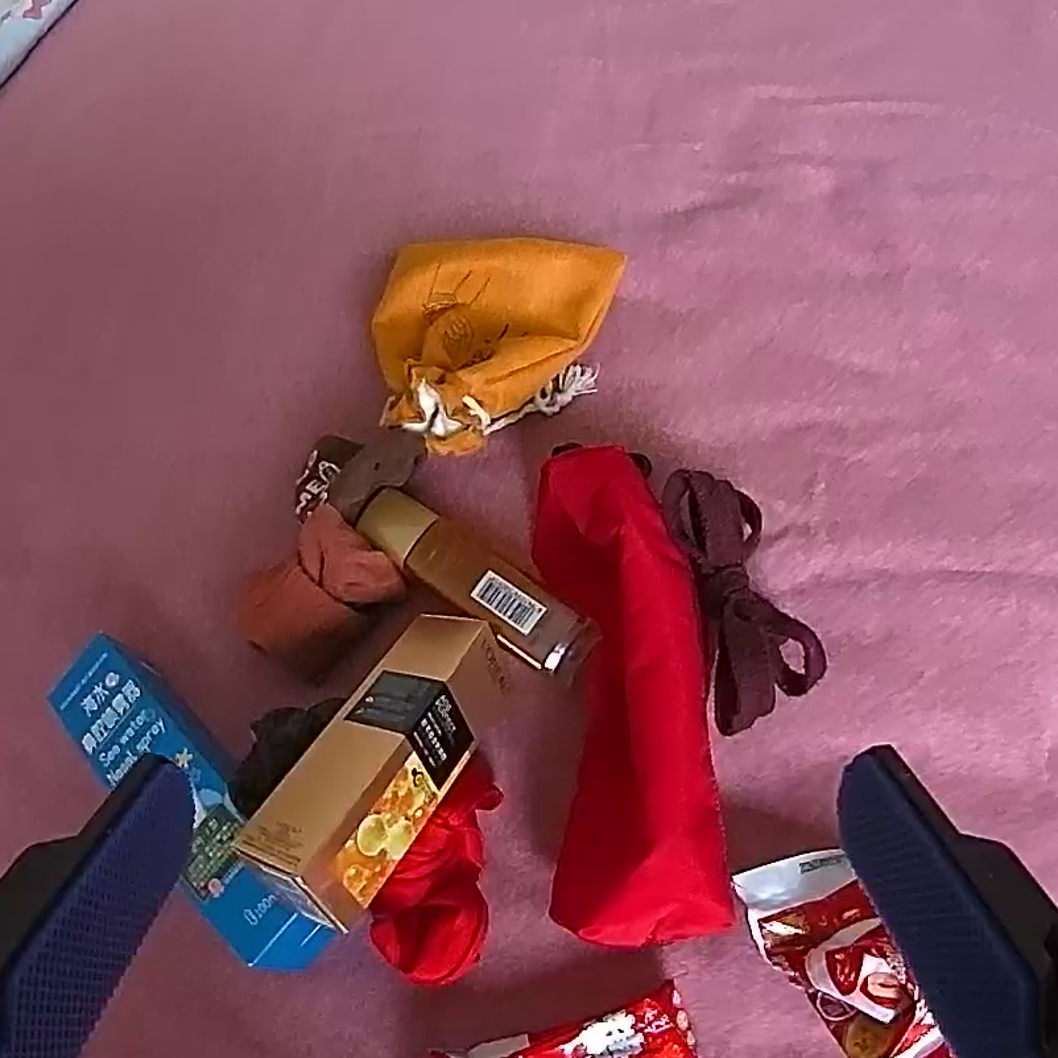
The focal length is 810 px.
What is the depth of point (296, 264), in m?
0.467
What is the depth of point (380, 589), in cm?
34.2
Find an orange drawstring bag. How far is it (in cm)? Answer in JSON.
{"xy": [495, 327], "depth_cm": 39.1}
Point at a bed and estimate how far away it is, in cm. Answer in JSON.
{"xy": [909, 176], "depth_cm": 39.4}
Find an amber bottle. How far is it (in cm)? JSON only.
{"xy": [475, 578], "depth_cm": 32.1}
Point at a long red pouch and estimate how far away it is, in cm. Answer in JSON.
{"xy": [625, 690], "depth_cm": 26.3}
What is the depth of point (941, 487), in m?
0.318
